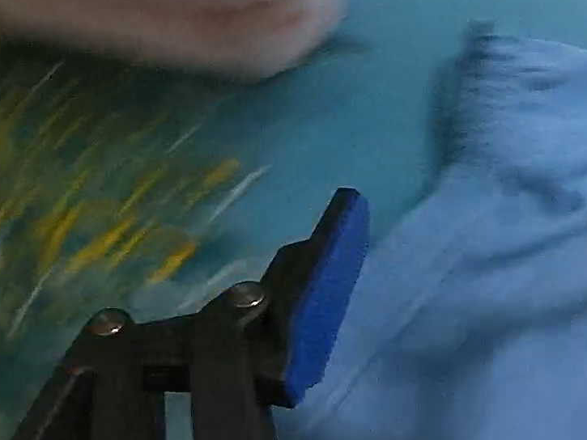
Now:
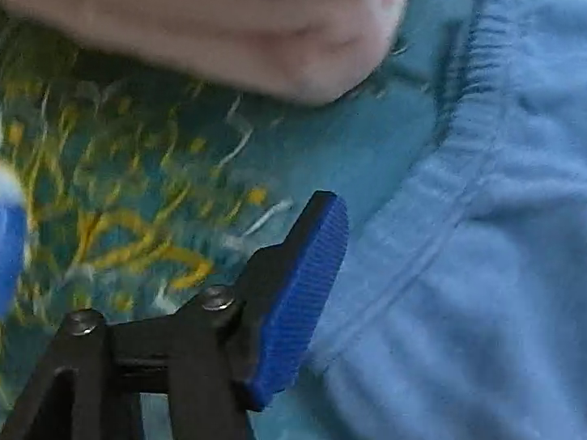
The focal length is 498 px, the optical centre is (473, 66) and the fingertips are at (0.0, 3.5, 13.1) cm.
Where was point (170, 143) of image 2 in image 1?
[120, 127]
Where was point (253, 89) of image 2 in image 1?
[196, 61]
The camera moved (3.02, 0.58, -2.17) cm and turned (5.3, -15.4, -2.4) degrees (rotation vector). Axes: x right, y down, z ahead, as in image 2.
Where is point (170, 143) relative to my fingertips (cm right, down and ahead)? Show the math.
In image 1: (120, 127)
Lens distortion: too large to triangulate
Estimated depth ≈ 21.5 cm
Right of the camera ≈ -15.2 cm
Down from the camera ≈ 3.9 cm
Offset = (right, down, depth) − fingertips = (-15.2, 3.9, 21.5) − (0.0, 3.5, 13.1) = (-15.2, 0.4, 8.4) cm
Between the fingers? no
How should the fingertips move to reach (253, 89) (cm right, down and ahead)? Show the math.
In image 1: (196, 61)
Lens distortion: too large to triangulate
Estimated depth ≈ 24.3 cm
Right of the camera ≈ -11.5 cm
Down from the camera ≈ 1.2 cm
Offset = (right, down, depth) − fingertips = (-11.5, 1.2, 24.3) − (0.0, 3.5, 13.1) = (-11.5, -2.3, 11.2) cm
Between the fingers? no
